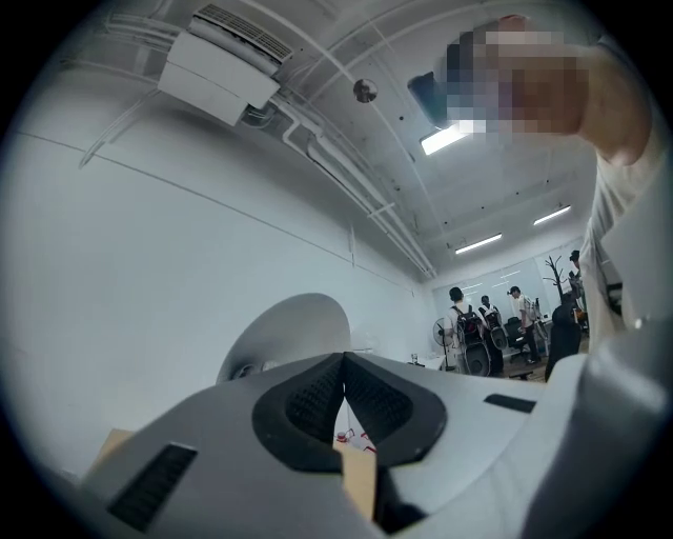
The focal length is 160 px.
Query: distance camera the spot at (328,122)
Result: 1.259 metres.
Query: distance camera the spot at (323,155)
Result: 1.279 metres.
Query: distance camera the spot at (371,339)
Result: 1.298 metres.
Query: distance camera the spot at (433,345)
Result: 3.597 metres.
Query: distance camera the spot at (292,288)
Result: 1.183 metres.
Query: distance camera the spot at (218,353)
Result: 0.667 metres.
